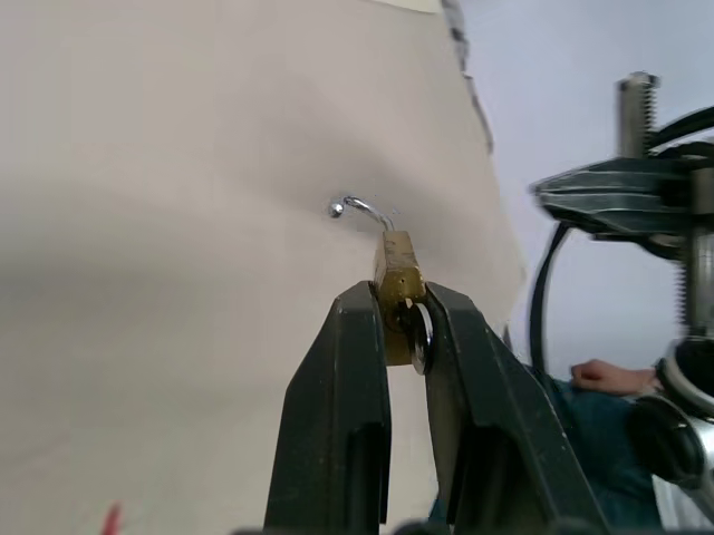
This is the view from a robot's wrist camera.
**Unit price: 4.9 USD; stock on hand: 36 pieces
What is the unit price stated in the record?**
4.9 USD

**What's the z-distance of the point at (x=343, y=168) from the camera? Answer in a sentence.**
It's about 11.2 inches away.

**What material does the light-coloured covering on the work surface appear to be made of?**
It appears to be made of paper.

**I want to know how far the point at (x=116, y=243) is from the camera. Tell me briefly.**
Close to 6.1 inches.

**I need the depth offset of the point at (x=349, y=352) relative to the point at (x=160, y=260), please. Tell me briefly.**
Approximately -3.9 inches.

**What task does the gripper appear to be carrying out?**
The gripper appears to be grasping and handling an open padlock.

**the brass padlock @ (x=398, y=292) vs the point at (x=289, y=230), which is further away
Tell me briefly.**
the point at (x=289, y=230)

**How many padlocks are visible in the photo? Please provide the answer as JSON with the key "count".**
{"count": 1}

